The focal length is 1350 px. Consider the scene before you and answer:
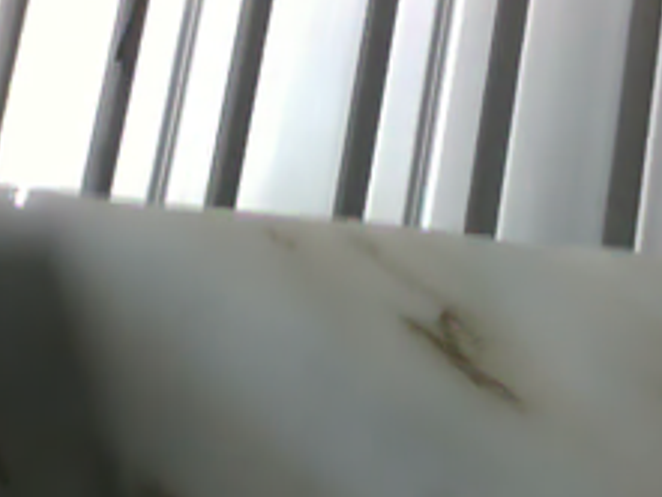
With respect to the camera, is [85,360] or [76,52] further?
[76,52]

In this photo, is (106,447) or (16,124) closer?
(106,447)

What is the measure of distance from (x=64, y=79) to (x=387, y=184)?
11.1 cm

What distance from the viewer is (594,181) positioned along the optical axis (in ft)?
1.35

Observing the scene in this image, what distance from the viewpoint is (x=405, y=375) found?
0.40 m

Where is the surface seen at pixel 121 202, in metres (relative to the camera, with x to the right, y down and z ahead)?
(-0.065, -0.014, 0.418)

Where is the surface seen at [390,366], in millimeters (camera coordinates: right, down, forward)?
(18, 35, 397)

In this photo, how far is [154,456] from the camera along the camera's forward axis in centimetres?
39.7

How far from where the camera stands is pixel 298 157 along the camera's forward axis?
42.1cm

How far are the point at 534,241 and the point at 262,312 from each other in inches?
3.31

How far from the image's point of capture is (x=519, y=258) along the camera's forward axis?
0.40 metres

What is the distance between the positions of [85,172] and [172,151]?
0.093 ft

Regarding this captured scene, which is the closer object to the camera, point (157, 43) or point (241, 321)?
point (241, 321)

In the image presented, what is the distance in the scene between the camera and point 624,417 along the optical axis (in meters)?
0.39

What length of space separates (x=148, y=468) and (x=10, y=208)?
0.09 metres

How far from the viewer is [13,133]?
431 millimetres

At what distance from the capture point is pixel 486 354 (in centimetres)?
39.6

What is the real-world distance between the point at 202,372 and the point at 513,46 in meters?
0.14

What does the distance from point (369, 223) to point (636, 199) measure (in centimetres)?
7.9

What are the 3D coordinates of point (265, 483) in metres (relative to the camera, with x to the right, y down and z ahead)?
(-0.019, 0.069, 0.392)

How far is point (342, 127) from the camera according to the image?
422mm
